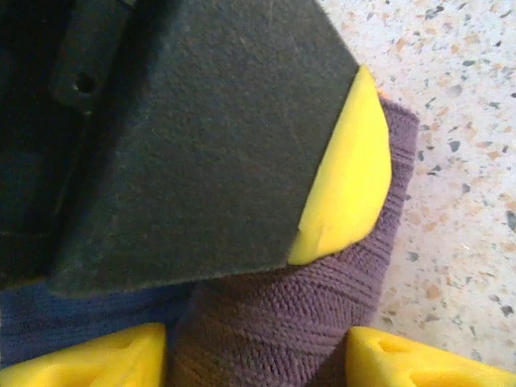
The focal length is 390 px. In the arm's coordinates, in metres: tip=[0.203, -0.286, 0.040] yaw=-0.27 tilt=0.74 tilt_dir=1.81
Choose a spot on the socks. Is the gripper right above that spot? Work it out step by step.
Socks: at (328, 265)
Going straight down, the gripper lands at: (254, 346)
Offset right in the picture ≈ 0.021 m
Offset up in the picture ≈ 0.019 m
Picture right, in the arm's axes = (cos(yaw), sin(yaw)) = (cos(-0.27), sin(-0.27)) = (0.964, -0.267)
Picture up, in the arm's axes = (-sin(yaw), cos(yaw)) = (0.267, 0.964)
Move = offset right × picture right + offset up × picture up = 0.021 × (0.964, -0.267) + 0.019 × (0.267, 0.964) = (0.025, 0.013) m
New position = tip + move = (0.203, -0.286) + (0.025, 0.013) = (0.228, -0.273) m
Length of the move = √(0.025² + 0.013²) = 0.028 m
Lined up (within 0.02 m)? 0.028 ≥ 0.02, so no
